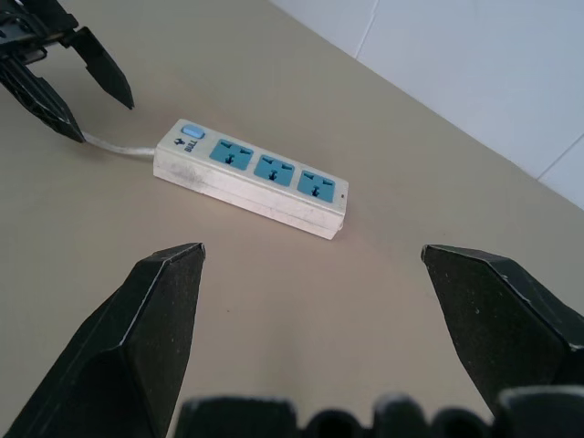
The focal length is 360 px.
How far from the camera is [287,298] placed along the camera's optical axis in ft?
0.942

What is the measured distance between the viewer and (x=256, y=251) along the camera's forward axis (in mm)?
311

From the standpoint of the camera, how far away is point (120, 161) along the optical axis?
32.7 cm

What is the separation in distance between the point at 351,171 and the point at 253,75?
214mm

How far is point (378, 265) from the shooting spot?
1.141 feet

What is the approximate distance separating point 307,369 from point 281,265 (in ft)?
0.296

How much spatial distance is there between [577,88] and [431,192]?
0.821 ft

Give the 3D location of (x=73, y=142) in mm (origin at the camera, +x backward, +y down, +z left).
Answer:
(-318, -68, 190)

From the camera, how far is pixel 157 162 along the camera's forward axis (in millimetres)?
315

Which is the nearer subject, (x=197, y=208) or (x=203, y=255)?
(x=203, y=255)

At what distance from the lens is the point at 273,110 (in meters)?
0.470

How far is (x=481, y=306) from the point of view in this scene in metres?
0.076

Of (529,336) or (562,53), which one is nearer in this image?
(529,336)

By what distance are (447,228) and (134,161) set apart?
0.353 metres

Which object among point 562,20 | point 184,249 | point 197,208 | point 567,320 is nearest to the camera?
point 567,320

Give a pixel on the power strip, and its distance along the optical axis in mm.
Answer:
(251,179), 315 mm

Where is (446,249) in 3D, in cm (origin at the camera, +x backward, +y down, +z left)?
(-9.3, 0.8, -4.1)

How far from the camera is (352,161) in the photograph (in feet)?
1.498
